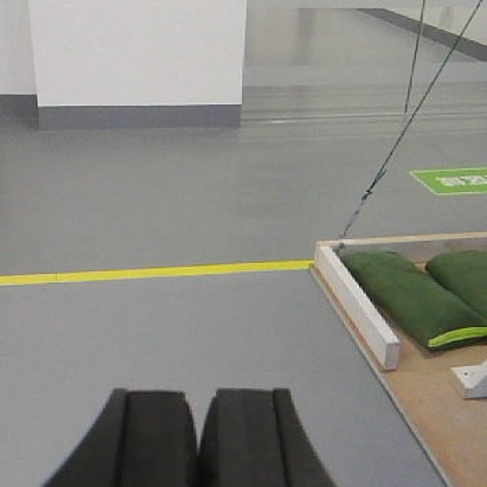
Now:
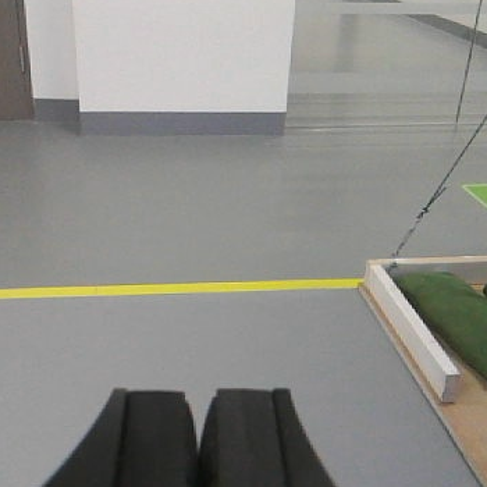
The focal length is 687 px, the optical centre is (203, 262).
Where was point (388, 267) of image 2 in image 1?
[336, 248]
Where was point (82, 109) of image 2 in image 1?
[40, 104]
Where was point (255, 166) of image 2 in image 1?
[212, 157]
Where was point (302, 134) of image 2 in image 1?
[258, 126]
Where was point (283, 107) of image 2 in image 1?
[238, 100]
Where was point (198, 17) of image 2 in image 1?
[153, 12]
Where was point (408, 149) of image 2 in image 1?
[359, 139]
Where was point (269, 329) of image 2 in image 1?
[224, 308]
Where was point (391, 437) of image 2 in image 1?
[338, 403]
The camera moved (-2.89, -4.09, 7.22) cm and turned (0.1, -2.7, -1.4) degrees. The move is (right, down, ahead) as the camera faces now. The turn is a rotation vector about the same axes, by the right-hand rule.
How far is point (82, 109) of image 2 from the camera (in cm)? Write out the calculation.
Same point in image 1: (40, 104)
Lens distortion: small
With the camera's turn undone = (40, 104) rotated by (-0.1, 2.7, 1.4) degrees = (78, 103)
Parallax in y = 103 − 109 = -6 px, too small to triangulate
Depth by eye ≈ 314.1 cm
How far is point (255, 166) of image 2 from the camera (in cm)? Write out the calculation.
Same point in image 1: (212, 157)
Lens distortion: small
With the camera's turn undone = (212, 157) rotated by (-0.1, 2.7, 1.4) degrees = (247, 159)
Parallax in x = 247 − 255 = -8 px, too small to triangulate
Depth by eye ≈ 284.3 cm
